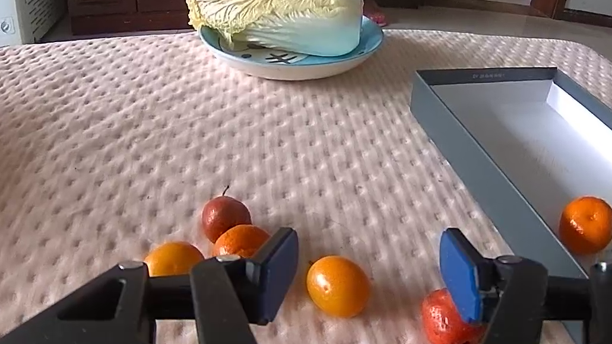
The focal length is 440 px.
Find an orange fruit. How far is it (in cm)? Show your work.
Pixel: (338, 285)
Edge pixels: (306, 287), (371, 287)
Apparent span = 371 - 306 = 65 px
Real span ≈ 3.3 cm
Distance from the camera = focal length * real span / apparent span = 440 * 3.3 / 65 = 22.3 cm
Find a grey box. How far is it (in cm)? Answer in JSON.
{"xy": [490, 172], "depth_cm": 29.1}
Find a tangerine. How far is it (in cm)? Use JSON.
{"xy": [586, 225], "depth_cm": 25.8}
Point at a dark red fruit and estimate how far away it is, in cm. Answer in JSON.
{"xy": [221, 217], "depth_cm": 23.9}
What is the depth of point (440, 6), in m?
2.46
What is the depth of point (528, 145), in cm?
38.4
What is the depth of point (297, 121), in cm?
37.9
